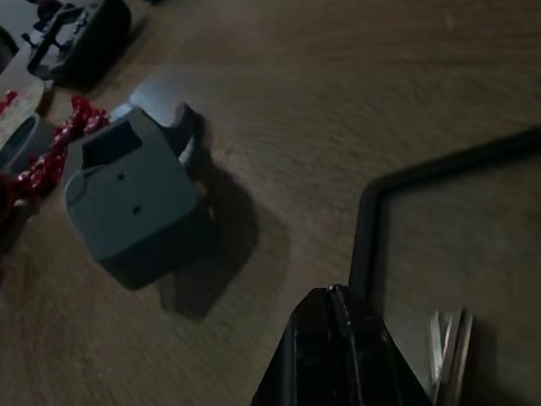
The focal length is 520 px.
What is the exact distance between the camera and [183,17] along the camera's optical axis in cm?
44.3

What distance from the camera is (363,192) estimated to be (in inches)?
7.05

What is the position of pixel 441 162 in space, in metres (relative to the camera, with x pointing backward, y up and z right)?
(-0.162, 0.013, 0.054)

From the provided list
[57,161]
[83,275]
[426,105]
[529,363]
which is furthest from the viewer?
[57,161]

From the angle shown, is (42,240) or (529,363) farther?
(42,240)

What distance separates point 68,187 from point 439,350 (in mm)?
166

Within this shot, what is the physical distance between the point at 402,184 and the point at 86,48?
1.433 feet

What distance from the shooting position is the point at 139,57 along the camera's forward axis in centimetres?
46.6

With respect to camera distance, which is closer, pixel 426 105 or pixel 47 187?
pixel 426 105

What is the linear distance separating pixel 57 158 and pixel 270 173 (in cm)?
29.1

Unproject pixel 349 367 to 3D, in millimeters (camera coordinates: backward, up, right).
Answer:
(-73, -24, 11)

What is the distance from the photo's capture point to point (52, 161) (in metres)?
0.454

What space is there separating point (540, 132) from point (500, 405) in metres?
0.076

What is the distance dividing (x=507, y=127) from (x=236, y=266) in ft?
0.369

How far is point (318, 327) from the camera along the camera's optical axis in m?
0.082

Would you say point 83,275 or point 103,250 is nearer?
point 103,250

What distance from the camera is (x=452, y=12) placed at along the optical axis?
0.670ft

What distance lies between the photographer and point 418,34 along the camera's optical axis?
211mm

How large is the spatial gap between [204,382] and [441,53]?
0.149 meters

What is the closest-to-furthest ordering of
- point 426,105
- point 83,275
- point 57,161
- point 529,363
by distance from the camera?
point 529,363 < point 426,105 < point 83,275 < point 57,161

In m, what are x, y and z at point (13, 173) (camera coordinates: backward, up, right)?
(-0.509, 0.028, -0.245)

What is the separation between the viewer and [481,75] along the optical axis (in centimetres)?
17.6

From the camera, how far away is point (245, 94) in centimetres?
28.3
